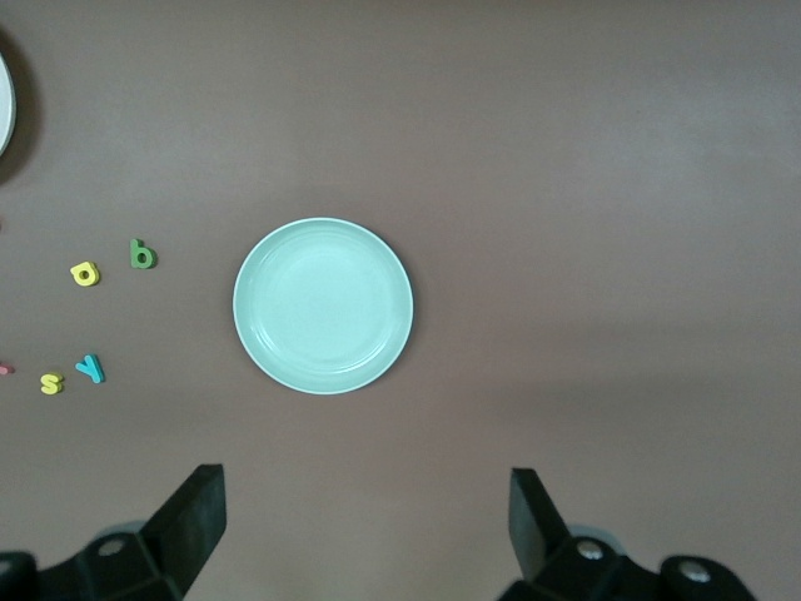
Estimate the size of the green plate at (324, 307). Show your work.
True size ≈ 19.9 cm
Edge pixels: (233, 306), (413, 306)
Size in pixels = 413 - 233 = 180 px
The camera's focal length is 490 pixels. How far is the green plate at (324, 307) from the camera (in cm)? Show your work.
Distance = focal length × true size / size in pixels = 490 × 19.9 / 180 = 54.2 cm
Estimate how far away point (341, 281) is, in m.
0.551
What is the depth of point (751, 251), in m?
0.553
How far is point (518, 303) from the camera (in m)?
0.561
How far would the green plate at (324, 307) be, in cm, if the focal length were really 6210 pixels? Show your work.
Distance = focal length × true size / size in pixels = 6210 × 19.9 / 180 = 686.5 cm
